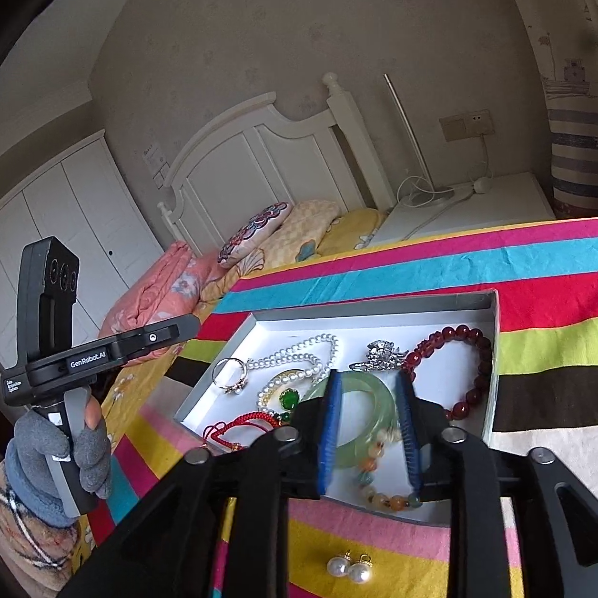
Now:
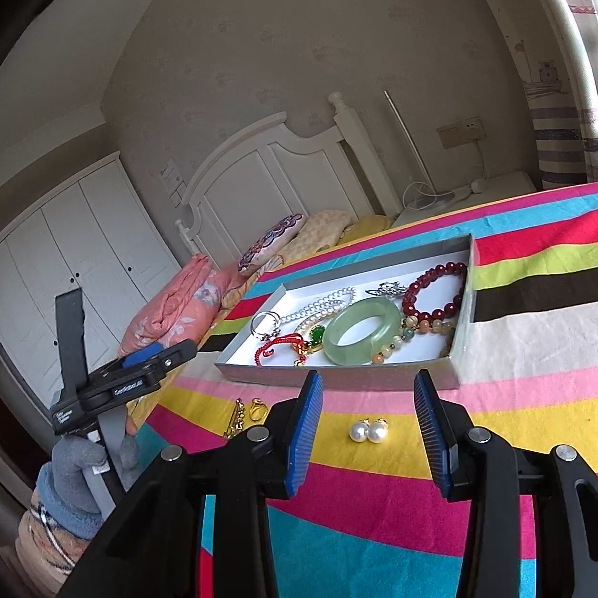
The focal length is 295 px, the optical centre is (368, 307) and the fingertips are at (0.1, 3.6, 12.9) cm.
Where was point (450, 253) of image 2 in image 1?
[462, 310]
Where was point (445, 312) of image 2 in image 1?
[455, 414]
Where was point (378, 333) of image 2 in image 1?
[365, 440]
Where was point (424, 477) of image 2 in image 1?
out of view
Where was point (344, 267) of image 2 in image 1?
[326, 306]
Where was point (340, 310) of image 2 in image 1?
[320, 376]
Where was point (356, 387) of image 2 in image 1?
[335, 503]
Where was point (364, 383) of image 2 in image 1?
[344, 501]
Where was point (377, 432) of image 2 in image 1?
[359, 574]
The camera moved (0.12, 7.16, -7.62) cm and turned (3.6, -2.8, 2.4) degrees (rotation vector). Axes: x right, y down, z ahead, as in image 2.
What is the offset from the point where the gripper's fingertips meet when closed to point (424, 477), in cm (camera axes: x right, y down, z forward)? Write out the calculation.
In image 1: out of view, so can't triangulate
Depth by eye: about 14.5 cm
Right of the camera: about 3.2 cm
Down from the camera: about 9.7 cm
Offset = (right, down, depth) - fingertips = (3.2, 9.7, 14.5) - (0.1, 3.6, 12.9) = (3.1, 6.1, 1.6) cm
If I closed now, would that point be between the fingertips? no
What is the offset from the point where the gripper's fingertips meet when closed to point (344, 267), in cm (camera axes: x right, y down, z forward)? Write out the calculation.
In image 1: (326, 306)
Lens distortion: small
Corrected for the turn = (326, 306) rotated by (-3.6, 2.8, -2.4) degrees = (341, 326)
Disparity in y = 326 - 267 = 59 px
Pixels from centre = 326 - 307 = 19 px
Depth = (focal length * move down - pixels from centre * move ahead) / disparity = (295 * 7.16 - 19 * (-7.62)) / 59 = (2112.2 - (-144.78)) / 59 = 2256.98 / 59 = 38.3 cm
Right of the camera = (x - centre x) * depth / focal length = (344 - 368) * 38.3 / 295 = -3.1 cm
Down from the camera = (y - centre y) * depth / focal length = (267 - 307) * 38.3 / 295 = -5.2 cm
Offset = (right, down, depth) - fingertips = (-3.1, -5.2, 38.3) - (0.1, 3.6, 12.9) = (-3.2, -8.8, 25.4) cm
If I closed now, would that point be between the fingertips? no
